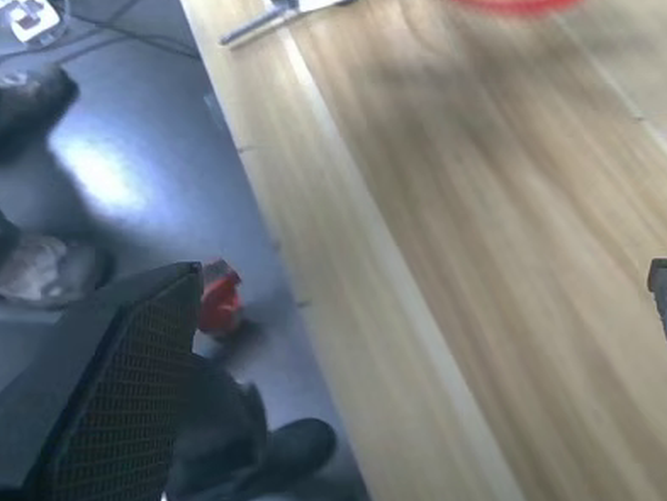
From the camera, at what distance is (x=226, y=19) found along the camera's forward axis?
40.0 cm

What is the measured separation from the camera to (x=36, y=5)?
146.6 centimetres

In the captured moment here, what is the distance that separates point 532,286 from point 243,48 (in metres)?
0.22

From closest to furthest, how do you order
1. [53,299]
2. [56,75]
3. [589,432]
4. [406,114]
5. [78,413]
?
[78,413] < [589,432] < [406,114] < [53,299] < [56,75]

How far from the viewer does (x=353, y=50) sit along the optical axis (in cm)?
37.0

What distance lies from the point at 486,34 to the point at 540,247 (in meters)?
0.13

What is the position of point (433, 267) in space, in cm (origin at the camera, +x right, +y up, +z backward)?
(4.5, -0.7, -30.0)

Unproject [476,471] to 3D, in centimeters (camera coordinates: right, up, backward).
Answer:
(5.5, -8.5, -25.9)

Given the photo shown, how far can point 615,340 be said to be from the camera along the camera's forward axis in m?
0.27

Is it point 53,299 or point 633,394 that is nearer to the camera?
point 633,394

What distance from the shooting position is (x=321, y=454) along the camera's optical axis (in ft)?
2.95

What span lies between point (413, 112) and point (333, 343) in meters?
0.13

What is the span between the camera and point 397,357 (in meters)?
0.28

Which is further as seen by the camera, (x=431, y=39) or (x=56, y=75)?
(x=56, y=75)

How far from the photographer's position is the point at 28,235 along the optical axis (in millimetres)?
1084

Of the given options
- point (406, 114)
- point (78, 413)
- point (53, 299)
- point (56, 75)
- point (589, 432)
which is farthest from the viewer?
point (56, 75)

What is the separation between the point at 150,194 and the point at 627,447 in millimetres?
1064

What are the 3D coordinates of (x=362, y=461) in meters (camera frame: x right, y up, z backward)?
(0.012, -0.083, -0.268)

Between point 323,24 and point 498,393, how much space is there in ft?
0.76

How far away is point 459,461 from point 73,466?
21.8cm

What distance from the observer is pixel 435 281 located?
0.30 metres

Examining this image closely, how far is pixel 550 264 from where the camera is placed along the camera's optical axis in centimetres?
29.0
